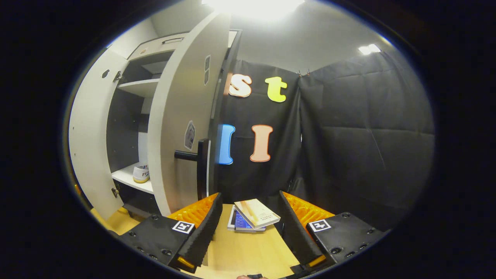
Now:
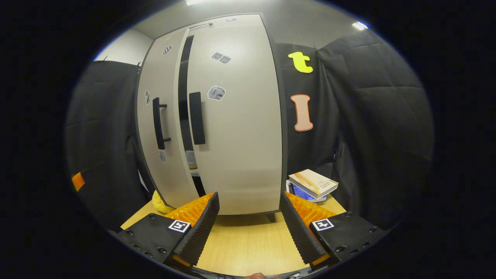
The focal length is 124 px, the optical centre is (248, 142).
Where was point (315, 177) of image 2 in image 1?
[259, 208]
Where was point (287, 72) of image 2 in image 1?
[258, 99]
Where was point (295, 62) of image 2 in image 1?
[269, 89]
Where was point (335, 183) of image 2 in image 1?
[277, 217]
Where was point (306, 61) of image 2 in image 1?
[282, 88]
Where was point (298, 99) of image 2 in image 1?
[260, 130]
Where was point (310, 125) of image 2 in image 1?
[267, 157]
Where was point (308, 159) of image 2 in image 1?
[260, 189]
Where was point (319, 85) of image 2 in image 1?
[288, 116]
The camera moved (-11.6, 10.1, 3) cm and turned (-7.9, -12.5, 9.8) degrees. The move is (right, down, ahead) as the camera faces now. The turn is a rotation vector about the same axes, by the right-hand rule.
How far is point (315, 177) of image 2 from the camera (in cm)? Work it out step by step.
Match in image 1: (259, 208)
Lens distortion: too large to triangulate
Depth by eye ≈ 60.5 cm
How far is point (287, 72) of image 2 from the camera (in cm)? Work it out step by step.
Match in image 1: (258, 99)
Lens distortion: too large to triangulate
Depth by eye ≈ 77.1 cm
